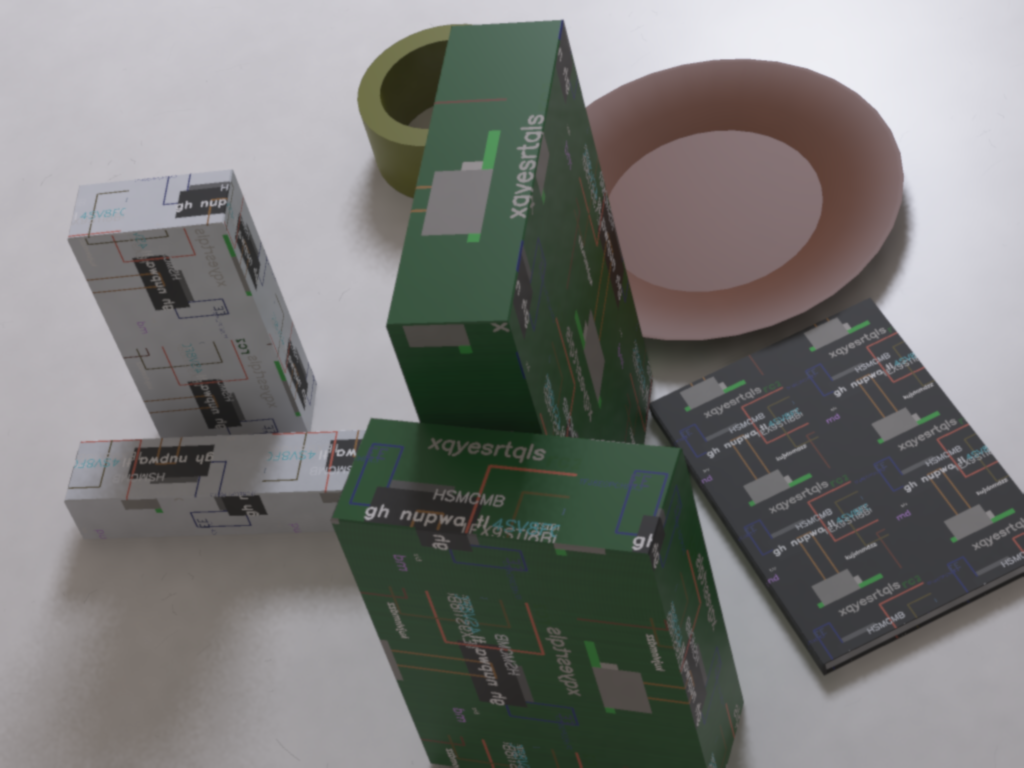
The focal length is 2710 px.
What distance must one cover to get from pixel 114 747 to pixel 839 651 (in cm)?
37.7

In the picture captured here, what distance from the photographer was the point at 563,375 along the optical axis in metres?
1.272

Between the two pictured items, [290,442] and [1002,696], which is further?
[290,442]

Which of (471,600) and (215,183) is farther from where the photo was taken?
(215,183)

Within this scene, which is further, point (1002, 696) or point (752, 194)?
point (752, 194)

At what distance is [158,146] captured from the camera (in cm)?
169.5

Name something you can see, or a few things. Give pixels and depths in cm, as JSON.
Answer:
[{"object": "plate", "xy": [742, 192], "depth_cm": 156.2}]

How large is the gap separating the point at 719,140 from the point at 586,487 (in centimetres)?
45.7

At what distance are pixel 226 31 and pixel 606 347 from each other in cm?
49.6

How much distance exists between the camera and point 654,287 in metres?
1.526

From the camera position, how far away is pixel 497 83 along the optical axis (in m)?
1.270

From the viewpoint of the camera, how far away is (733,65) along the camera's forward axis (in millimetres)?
1614

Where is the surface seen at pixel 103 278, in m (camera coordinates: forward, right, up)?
(1.419, -0.214, 0.055)

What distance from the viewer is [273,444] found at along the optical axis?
4.810 feet

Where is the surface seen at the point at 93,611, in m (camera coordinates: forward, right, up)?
(1.462, -0.226, -0.123)

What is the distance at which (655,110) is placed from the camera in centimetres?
161.0

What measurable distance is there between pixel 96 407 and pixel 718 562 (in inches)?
15.32

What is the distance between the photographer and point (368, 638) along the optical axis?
1413mm
